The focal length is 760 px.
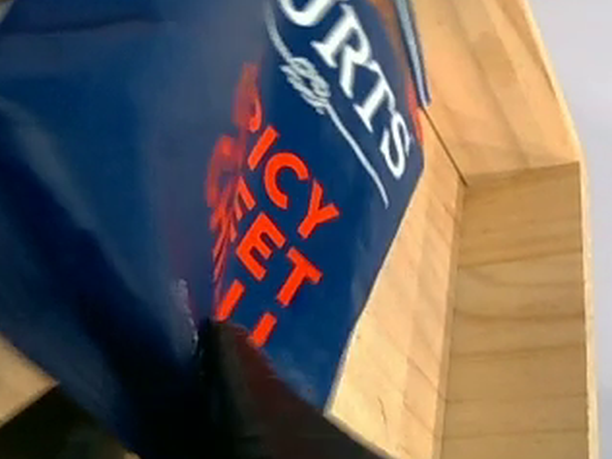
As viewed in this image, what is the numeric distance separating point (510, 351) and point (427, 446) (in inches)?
2.09

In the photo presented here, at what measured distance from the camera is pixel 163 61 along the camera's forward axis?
12.1 cm

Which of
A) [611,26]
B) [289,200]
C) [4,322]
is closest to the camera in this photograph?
[4,322]

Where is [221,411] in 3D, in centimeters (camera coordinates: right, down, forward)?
(-1.2, 2.6, 10.9)

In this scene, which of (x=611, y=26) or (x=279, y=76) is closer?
(x=279, y=76)

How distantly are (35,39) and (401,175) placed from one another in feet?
0.408

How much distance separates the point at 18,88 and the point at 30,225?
1.8 centimetres

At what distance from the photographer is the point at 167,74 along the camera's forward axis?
0.121 meters

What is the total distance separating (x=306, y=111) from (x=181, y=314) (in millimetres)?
80

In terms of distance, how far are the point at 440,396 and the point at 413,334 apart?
32 millimetres

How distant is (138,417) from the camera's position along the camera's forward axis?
0.339ft

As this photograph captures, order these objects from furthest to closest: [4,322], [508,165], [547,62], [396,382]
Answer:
[508,165] → [547,62] → [396,382] → [4,322]

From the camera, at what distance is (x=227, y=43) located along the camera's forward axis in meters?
0.142

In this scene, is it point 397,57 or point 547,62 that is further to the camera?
point 547,62

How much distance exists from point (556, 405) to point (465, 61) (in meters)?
0.136

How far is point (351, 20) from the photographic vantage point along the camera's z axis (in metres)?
0.194

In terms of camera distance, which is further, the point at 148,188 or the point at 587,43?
the point at 587,43

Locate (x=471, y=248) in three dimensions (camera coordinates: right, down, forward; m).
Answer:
(0.070, 0.009, 0.343)

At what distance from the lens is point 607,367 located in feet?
2.303

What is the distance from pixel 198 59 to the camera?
0.131 metres

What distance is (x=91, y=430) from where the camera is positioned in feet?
0.291

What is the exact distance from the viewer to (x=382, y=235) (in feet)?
0.662

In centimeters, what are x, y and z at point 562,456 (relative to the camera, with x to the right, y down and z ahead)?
(8.8, 7.9, 27.8)
